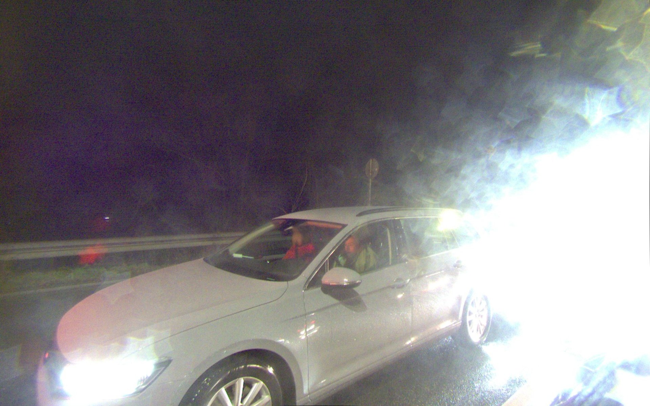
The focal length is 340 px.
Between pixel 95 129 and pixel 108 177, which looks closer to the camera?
pixel 95 129

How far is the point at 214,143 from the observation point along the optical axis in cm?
1795

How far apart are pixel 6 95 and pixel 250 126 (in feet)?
29.2

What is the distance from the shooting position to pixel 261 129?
16844mm

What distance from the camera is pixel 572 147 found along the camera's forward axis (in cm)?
3561

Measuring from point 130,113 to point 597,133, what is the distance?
4282 centimetres

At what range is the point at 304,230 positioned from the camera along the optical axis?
11.4 feet

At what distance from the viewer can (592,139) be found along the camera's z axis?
34149mm

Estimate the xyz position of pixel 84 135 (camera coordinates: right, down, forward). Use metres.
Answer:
(-9.17, -2.36, 13.05)

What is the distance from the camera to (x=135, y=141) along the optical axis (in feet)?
48.6

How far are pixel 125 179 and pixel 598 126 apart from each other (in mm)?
42598

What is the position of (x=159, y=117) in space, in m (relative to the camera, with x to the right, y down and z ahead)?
(-7.06, -3.45, 14.72)

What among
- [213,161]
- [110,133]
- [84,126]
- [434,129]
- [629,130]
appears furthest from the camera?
[629,130]

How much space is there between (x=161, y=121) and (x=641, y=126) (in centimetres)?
7105

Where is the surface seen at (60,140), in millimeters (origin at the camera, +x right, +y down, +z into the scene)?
(-16419, -3550, 21182)

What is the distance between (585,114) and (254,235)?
172 ft

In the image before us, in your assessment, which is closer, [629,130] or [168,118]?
[168,118]

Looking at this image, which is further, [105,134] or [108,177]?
[108,177]

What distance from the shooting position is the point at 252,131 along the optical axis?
1685cm

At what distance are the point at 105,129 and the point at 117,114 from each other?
35.3 inches

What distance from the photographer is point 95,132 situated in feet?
44.9

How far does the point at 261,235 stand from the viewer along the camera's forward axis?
3428 mm

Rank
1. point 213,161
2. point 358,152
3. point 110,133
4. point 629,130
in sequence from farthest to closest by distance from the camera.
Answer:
point 629,130, point 358,152, point 213,161, point 110,133
